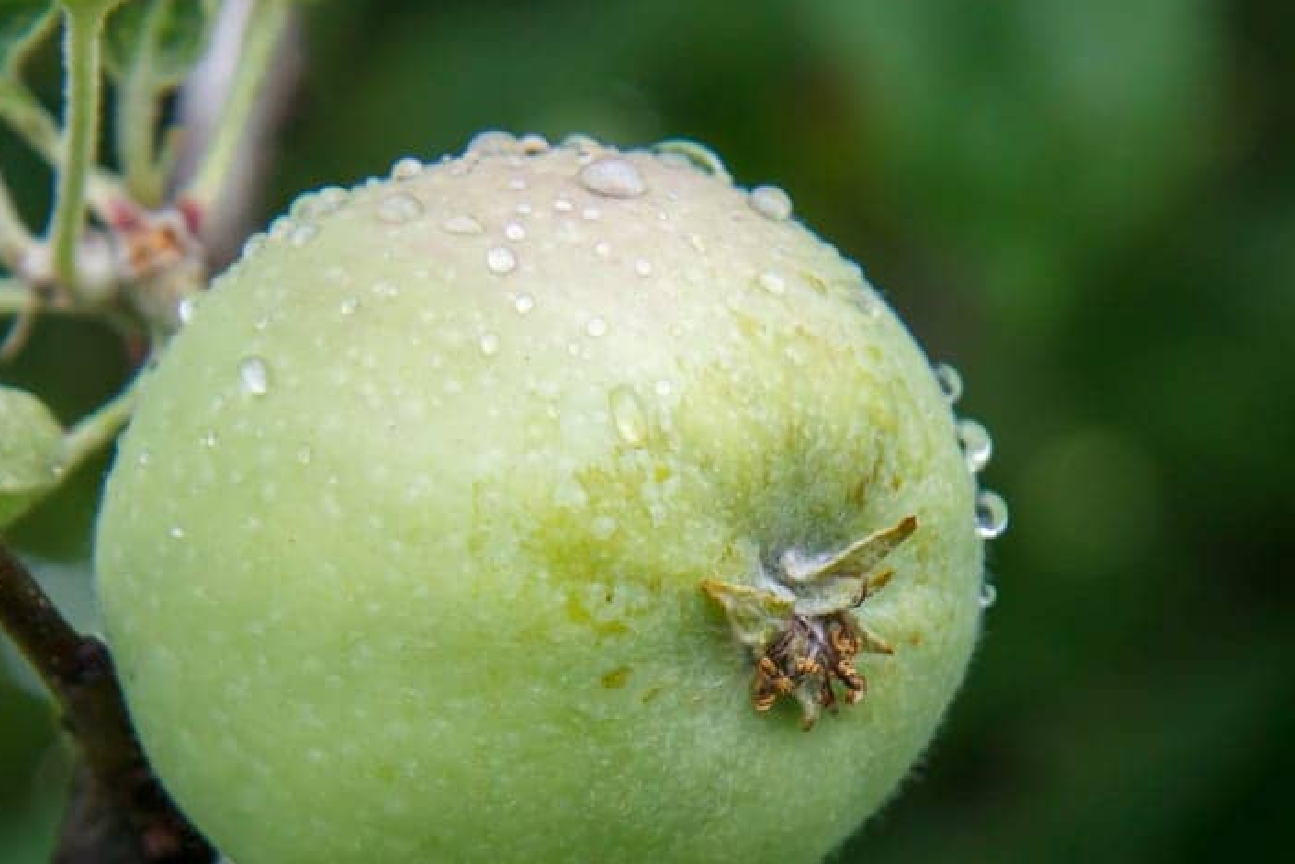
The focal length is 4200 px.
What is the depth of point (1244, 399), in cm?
64.4
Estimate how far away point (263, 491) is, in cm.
27.2
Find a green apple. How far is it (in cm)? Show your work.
Pixel: (540, 543)
Opposite edges: (100, 596), (972, 491)
Apparent size = sqrt((972 - 100)**2 + (596 - 491)**2) = 878 px
Physical size ~ 5.7 cm
Depth = focal length * physical size / apparent size = 4200 * 5.7 / 878 = 27.3 cm
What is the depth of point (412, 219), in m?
0.28
